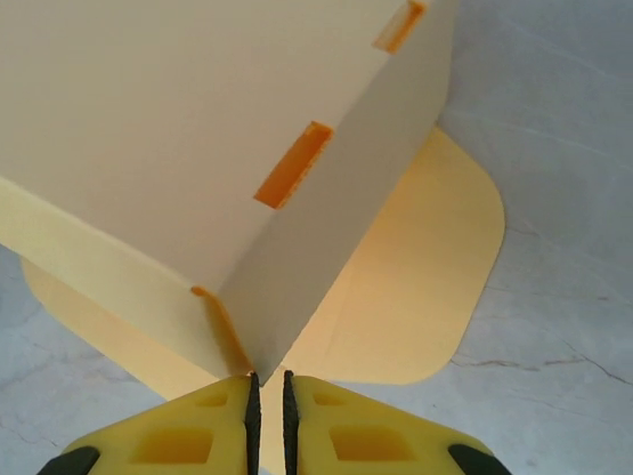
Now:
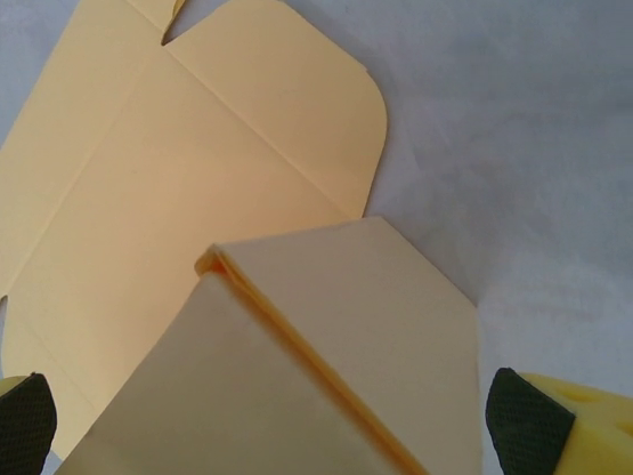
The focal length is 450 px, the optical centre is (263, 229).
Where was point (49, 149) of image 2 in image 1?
out of view
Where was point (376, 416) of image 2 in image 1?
moved
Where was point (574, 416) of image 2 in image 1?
on the gripper
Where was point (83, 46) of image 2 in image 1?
out of view
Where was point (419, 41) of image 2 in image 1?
out of view
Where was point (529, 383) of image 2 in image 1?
on the gripper
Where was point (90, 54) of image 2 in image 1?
out of view
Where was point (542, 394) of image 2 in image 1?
on the gripper
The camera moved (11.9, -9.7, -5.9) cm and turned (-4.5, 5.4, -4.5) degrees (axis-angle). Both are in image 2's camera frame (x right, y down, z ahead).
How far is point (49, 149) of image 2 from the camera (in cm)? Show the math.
Match in image 1: out of view, so can't triangulate
Depth by eye ~ 20.1 cm
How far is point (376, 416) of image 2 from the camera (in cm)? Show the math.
Match in image 1: it moved, so can't triangulate
Depth by eye ~ 7.3 cm
